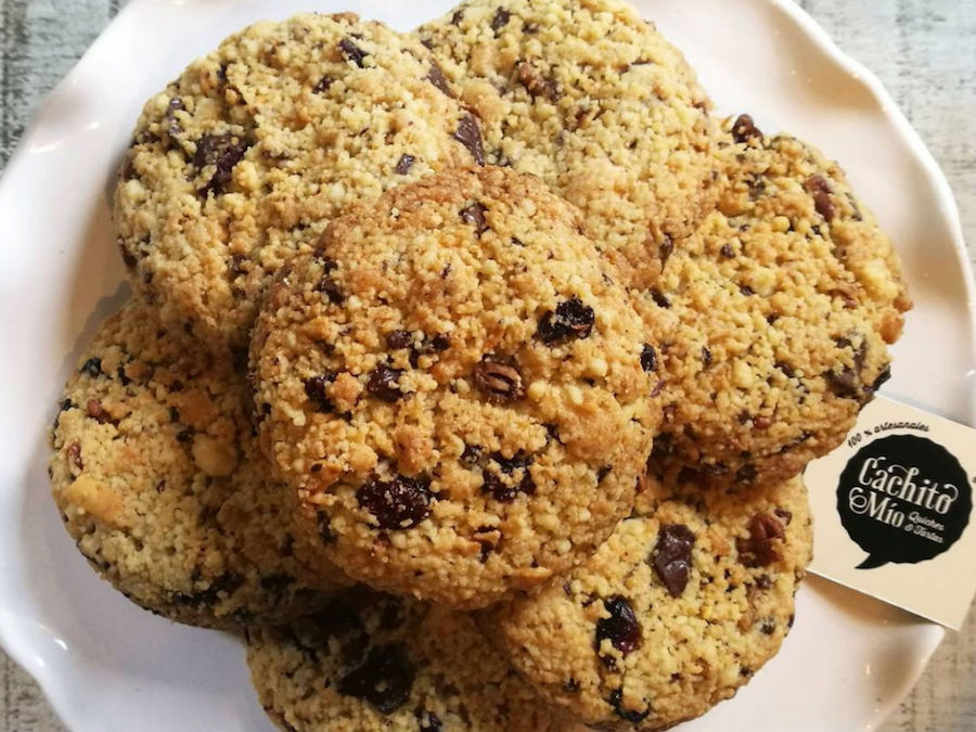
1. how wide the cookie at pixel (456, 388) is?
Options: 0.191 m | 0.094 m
0.094 m
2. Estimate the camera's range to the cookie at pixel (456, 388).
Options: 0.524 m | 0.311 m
0.311 m
